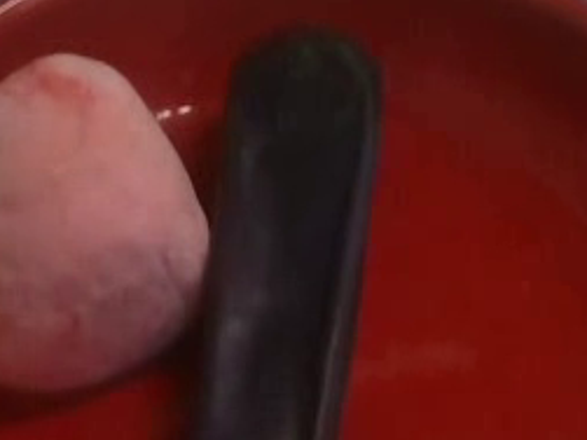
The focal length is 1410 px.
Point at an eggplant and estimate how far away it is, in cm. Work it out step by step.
Location: (284, 270)
Edge pixels: (197, 405), (338, 429)
Span in the image = √((338 − 197)² + (429 − 405)²) = 143 px
Actual span ≈ 3.1 cm
Distance from the camera = focal length × actual span / span in the image = 1410 × 3.1 / 143 = 30.6 cm
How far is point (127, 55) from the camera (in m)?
0.366
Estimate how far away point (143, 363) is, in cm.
33.0
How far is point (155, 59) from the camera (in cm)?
36.8
